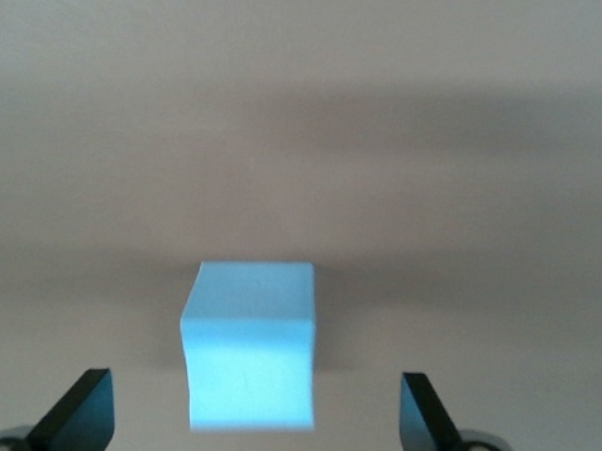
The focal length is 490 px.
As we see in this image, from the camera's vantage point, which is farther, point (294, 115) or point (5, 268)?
point (5, 268)

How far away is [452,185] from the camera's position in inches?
10.31

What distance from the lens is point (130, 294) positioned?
28.5 cm

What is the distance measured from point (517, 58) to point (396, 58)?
6.0 centimetres

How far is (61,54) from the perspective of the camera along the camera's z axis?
234 mm

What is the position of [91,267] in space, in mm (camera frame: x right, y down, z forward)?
(-119, 24, 278)

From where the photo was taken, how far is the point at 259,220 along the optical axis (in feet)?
0.881

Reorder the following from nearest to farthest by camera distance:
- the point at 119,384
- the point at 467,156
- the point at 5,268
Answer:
1. the point at 467,156
2. the point at 5,268
3. the point at 119,384

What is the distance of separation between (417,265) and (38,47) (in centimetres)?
22.9

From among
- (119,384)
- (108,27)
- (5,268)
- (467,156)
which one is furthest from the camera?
(119,384)

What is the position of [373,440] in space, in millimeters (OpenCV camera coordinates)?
(48, 142, 328)

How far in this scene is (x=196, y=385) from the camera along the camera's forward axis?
231 mm

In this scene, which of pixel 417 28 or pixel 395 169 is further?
pixel 395 169

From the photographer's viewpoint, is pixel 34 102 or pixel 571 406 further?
pixel 571 406

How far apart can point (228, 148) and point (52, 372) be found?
0.602 ft

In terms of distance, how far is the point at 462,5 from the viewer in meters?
0.228

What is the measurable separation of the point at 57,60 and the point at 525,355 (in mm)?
312

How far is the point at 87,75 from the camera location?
0.780 feet

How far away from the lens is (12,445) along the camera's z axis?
0.110 m

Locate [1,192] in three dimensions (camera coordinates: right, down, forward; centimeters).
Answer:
(-16.2, -1.8, 26.0)

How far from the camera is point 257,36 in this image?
0.232 metres

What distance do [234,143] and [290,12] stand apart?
0.230 feet

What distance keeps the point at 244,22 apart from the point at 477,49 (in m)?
0.114
